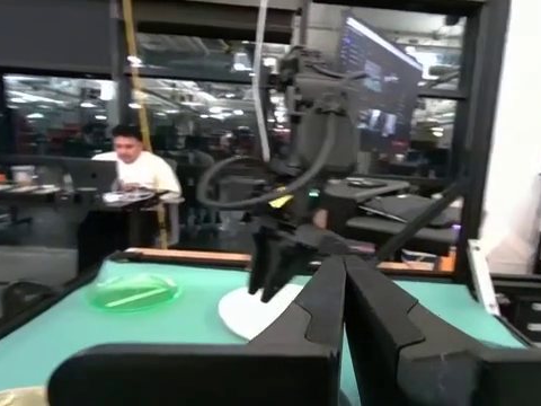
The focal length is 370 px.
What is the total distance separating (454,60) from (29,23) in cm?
362.6

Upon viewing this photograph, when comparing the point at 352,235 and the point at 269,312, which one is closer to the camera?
the point at 269,312

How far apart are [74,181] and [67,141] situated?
152.6cm

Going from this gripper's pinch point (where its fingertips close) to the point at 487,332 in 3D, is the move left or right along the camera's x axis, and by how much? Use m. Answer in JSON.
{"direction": "right", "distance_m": 0.338}

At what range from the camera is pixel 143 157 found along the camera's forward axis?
99.99 inches

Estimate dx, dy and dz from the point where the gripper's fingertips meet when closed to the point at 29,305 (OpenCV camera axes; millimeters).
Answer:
(-383, 135, 477)

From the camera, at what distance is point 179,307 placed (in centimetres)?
61.7

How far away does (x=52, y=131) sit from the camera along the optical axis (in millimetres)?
3508

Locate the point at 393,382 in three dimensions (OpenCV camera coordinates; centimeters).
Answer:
(2.1, 3.0, 5.9)

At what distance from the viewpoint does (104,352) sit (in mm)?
36

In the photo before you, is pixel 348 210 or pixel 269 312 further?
pixel 348 210

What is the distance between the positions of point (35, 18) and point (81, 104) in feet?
2.349

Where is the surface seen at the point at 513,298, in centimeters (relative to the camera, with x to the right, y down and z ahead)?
(53.3, 20.9, 74.5)

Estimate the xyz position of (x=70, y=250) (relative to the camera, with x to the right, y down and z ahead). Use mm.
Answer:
(-1769, 428, 3415)

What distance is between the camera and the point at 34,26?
3.176 meters

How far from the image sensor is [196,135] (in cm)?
359.9

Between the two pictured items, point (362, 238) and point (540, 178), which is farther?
point (540, 178)

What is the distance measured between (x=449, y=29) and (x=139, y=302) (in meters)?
3.528

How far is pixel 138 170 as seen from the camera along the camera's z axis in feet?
8.145

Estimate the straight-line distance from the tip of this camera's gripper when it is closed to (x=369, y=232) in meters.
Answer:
1.035

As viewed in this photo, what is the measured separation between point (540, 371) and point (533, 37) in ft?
13.682

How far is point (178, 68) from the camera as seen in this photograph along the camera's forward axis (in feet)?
11.577

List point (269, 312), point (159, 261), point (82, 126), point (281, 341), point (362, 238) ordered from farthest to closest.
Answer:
point (82, 126)
point (362, 238)
point (159, 261)
point (269, 312)
point (281, 341)

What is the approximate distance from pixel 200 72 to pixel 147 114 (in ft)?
2.095

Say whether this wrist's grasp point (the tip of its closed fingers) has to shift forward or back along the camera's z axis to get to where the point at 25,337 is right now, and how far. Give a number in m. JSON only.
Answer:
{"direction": "forward", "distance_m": 0.404}

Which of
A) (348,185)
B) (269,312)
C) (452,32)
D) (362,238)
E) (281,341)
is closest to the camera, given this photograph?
(281,341)

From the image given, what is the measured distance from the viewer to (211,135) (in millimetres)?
3602
